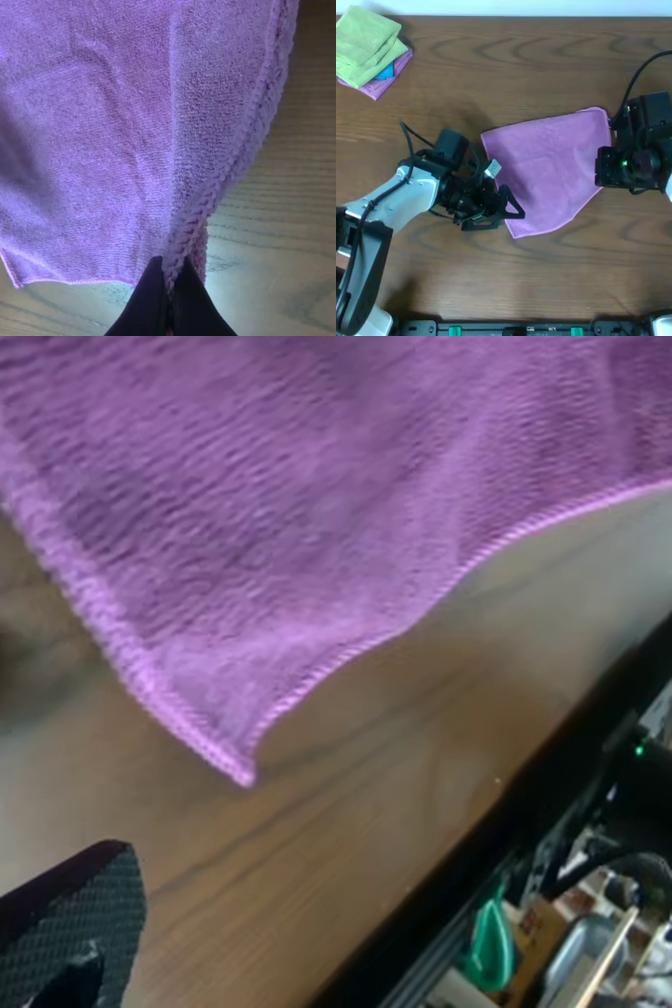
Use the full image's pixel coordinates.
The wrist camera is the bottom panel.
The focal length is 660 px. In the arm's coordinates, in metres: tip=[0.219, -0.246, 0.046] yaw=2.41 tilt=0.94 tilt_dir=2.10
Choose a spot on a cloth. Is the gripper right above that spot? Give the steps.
Cloth: at (361, 458)
Where the gripper would land: (173, 713)
Offset right in the picture ≈ 0.053 m
Offset up in the picture ≈ 0.030 m
Picture right, in the arm's axes = (cos(yaw), sin(yaw)) = (cos(2.41), sin(2.41)) = (-0.744, 0.668)
Picture up, in the arm's axes = (-sin(yaw), cos(yaw)) = (-0.668, -0.744)
Move = offset right * picture right + offset up * picture up = 0.053 * (-0.744, 0.668) + 0.030 * (-0.668, -0.744) = (-0.059, 0.013) m
Target = tip + move = (0.219, -0.246) + (-0.059, 0.013) = (0.160, -0.233) m
Distance to move = sqrt((-0.059)^2 + 0.013^2) = 0.060 m
Lined up (within 0.02 m)? 0.060 >= 0.02, so no
